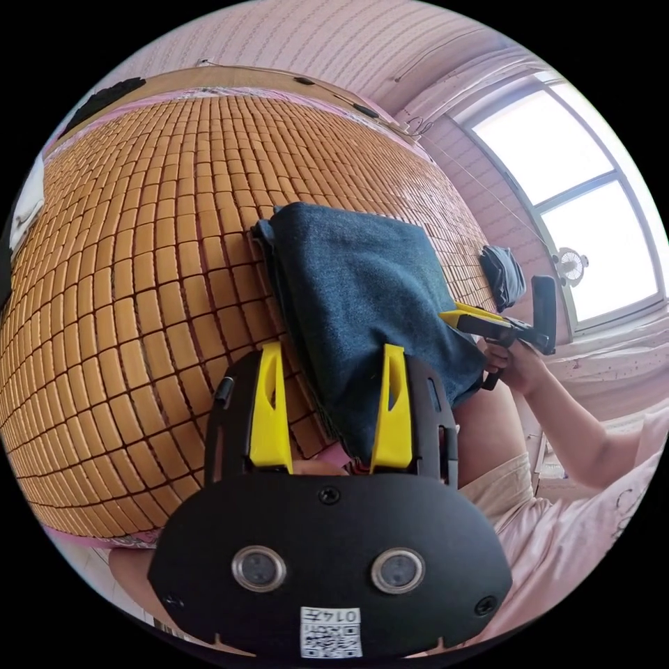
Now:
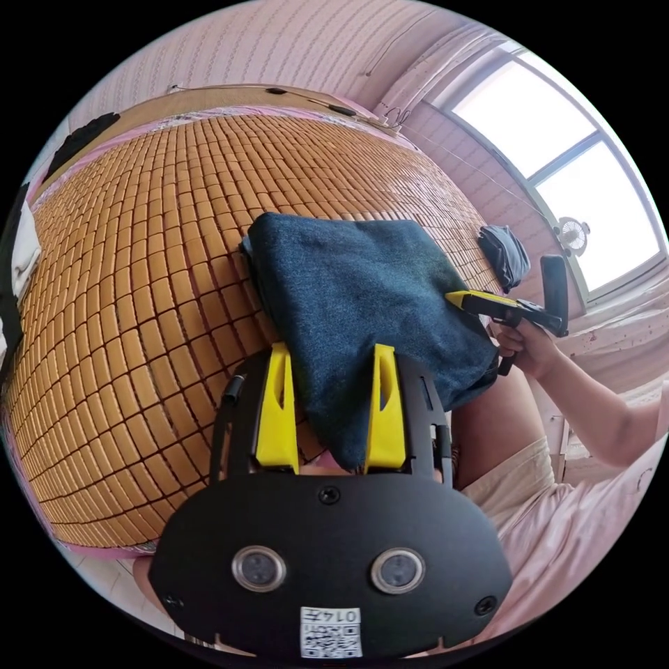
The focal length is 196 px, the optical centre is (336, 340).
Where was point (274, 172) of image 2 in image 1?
[297, 159]
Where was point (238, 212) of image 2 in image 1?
[257, 191]
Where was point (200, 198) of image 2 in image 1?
[219, 171]
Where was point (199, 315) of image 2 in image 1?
[205, 291]
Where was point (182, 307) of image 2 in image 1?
[187, 281]
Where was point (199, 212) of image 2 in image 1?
[217, 185]
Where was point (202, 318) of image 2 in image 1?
[208, 296]
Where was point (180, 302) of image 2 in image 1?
[185, 275]
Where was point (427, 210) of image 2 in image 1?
[437, 222]
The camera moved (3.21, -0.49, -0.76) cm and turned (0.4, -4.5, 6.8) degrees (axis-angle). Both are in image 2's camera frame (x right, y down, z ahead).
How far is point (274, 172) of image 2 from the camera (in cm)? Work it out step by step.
Same point in image 1: (297, 159)
Lens distortion: too large to triangulate
Depth by eye: about 33.3 cm
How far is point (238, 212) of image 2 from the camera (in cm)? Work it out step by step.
Same point in image 1: (257, 191)
Lens distortion: too large to triangulate
Depth by eye: about 26.7 cm
